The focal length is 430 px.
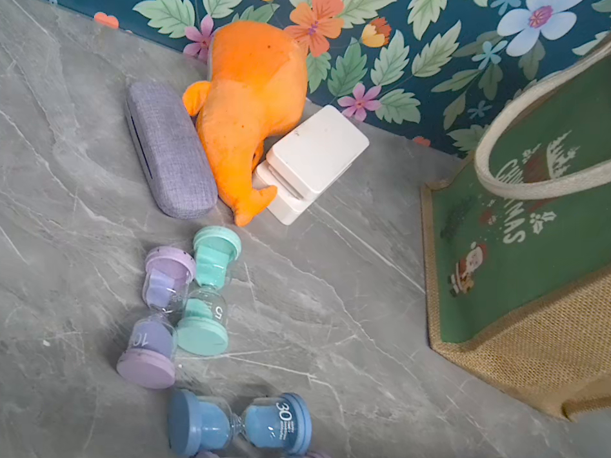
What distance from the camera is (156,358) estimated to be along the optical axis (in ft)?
0.92

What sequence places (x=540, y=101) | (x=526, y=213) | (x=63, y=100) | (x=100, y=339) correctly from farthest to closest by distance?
1. (x=540, y=101)
2. (x=526, y=213)
3. (x=63, y=100)
4. (x=100, y=339)

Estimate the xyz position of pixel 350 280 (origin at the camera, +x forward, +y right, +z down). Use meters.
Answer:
(0.495, 0.042, 0.053)

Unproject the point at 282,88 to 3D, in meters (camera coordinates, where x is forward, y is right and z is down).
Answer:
(0.482, -0.029, -0.136)

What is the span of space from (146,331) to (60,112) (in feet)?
0.80

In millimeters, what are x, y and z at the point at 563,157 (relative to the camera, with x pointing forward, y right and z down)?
(468, 207, -53)

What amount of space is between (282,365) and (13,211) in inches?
10.41

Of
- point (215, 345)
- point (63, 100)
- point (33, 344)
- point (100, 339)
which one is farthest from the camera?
point (63, 100)

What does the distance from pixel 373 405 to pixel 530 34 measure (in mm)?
492

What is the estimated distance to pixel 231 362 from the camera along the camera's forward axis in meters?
0.36

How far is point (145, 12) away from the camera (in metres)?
0.54

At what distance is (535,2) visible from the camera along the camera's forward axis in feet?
2.12

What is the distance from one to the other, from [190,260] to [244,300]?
8.1 centimetres

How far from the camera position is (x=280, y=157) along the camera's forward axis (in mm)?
455

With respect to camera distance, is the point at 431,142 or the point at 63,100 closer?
the point at 63,100

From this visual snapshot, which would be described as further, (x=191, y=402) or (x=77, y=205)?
(x=77, y=205)

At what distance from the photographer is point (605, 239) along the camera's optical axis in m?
0.42

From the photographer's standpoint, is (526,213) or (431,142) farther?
(431,142)

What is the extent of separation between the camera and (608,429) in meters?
0.60

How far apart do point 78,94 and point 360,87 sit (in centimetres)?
40.0

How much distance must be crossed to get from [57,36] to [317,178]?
322mm

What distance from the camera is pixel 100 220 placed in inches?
14.02

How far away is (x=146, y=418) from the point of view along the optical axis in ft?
0.96
